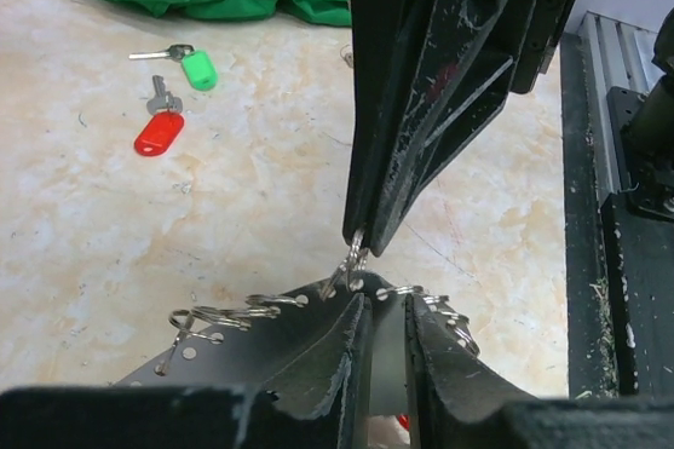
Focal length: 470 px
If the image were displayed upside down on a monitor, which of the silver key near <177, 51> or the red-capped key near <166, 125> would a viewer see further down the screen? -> the silver key
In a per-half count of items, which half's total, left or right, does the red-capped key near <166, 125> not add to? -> right
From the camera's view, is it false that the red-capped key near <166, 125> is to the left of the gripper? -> no
